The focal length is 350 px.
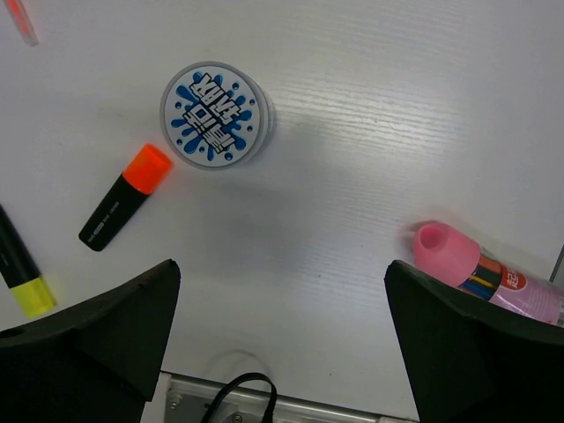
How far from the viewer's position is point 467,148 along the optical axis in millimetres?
265

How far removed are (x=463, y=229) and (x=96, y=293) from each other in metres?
0.325

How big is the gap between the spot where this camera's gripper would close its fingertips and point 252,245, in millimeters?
149

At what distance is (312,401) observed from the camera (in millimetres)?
330

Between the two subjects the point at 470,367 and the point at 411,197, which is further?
the point at 411,197

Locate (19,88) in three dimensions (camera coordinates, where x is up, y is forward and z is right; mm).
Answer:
(102, 274, -214)

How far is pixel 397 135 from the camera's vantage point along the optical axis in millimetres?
266

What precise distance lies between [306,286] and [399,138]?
14.4 cm

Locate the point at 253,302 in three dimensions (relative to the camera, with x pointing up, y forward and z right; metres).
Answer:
(-0.077, 0.308, -0.031)

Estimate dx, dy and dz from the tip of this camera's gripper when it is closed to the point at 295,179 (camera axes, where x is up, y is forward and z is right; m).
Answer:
(0.051, 0.130, 0.009)

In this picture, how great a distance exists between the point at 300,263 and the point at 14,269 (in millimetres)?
249

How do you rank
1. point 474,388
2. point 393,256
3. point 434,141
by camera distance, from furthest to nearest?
point 393,256 → point 434,141 → point 474,388

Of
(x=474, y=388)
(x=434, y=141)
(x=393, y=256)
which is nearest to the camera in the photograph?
(x=474, y=388)

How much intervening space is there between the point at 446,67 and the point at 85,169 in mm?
296

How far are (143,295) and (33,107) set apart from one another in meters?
0.258

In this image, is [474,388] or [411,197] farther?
[411,197]

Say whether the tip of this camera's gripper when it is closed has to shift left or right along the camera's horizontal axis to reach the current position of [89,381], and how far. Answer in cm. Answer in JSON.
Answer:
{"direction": "left", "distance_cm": 4.3}

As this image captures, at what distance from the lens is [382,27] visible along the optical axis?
24.8 centimetres

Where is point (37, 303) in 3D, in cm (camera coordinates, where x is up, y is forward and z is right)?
(-7.9, 30.8, -22.5)

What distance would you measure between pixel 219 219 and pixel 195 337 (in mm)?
117

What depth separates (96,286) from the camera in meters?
0.313

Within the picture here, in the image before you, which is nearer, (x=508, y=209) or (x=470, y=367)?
(x=470, y=367)

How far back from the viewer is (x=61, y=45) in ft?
0.867

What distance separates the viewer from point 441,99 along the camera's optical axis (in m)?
0.258

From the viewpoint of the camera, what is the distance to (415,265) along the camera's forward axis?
0.268 metres

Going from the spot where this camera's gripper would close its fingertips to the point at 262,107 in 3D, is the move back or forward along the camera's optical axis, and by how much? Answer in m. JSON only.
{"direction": "forward", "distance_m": 0.053}

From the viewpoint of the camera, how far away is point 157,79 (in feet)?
0.874
